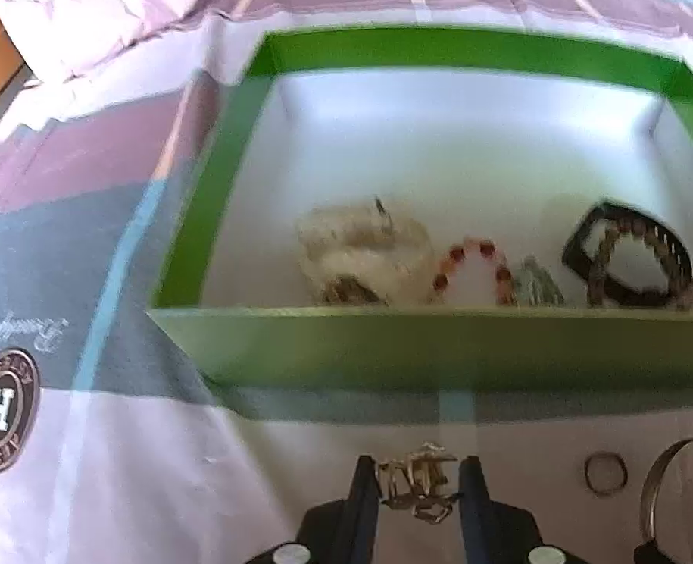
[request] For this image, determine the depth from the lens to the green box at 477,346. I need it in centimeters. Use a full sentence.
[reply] Along the camera's viewing axis, the green box at 477,346 is 15.8 cm out.
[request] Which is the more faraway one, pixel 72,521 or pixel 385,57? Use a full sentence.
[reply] Between pixel 72,521 and pixel 385,57, the object deeper in the scene is pixel 385,57.
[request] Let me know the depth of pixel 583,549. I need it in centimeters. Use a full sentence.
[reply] The photo places pixel 583,549 at a depth of 15.1 cm.
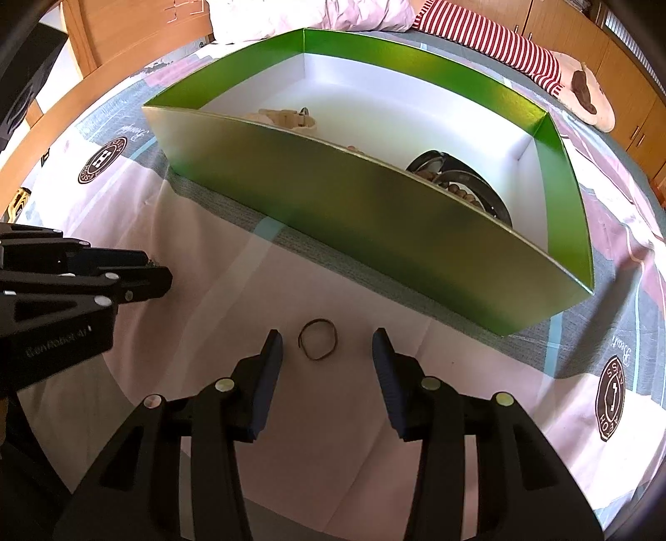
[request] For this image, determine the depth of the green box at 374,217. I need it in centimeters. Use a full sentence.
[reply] Along the camera's viewing axis, the green box at 374,217 is 10.5 cm out.
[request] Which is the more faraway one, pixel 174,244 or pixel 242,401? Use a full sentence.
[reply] Between pixel 174,244 and pixel 242,401, the object deeper in the scene is pixel 174,244.
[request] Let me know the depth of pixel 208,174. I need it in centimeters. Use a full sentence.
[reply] The photo places pixel 208,174 at a depth of 14.9 cm.
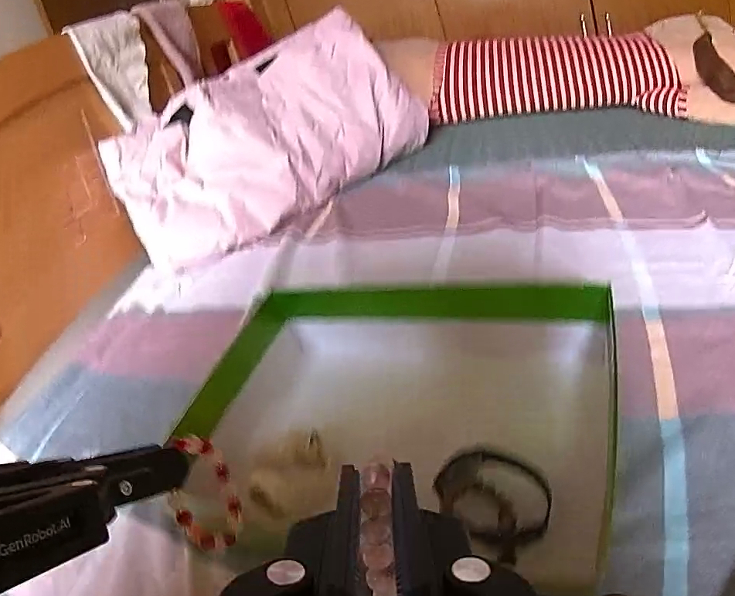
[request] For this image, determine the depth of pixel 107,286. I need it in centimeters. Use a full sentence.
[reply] Along the camera's viewing axis, pixel 107,286 is 71.3 cm out.
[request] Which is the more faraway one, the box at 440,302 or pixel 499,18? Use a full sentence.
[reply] Between the box at 440,302 and pixel 499,18, the object deeper in the scene is pixel 499,18.
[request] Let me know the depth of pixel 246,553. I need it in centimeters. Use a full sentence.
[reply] The photo places pixel 246,553 at a depth of 27.3 cm.
